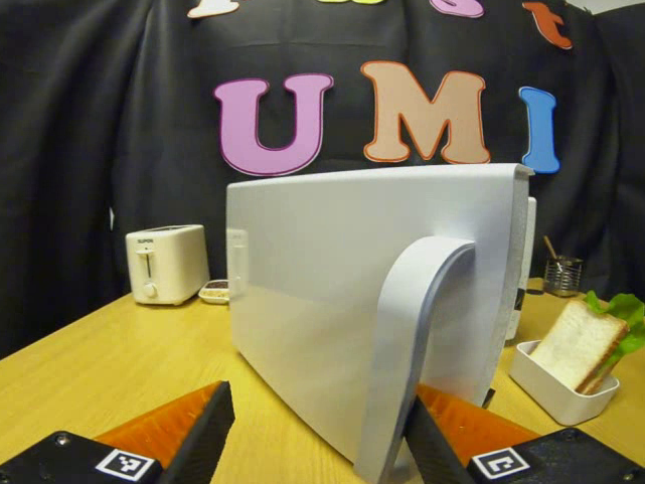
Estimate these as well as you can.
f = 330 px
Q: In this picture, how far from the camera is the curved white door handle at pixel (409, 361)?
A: 11.1 centimeters.
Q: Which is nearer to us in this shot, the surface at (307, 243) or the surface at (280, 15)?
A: The surface at (307, 243).
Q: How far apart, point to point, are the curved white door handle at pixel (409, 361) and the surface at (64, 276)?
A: 77.7 centimeters.
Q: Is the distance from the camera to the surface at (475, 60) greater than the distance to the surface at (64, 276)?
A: Yep.
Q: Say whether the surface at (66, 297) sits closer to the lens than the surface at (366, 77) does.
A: Yep.
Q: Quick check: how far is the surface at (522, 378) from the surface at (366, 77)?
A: 76.9 centimeters.
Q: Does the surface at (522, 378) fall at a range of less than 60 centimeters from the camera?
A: Yep.
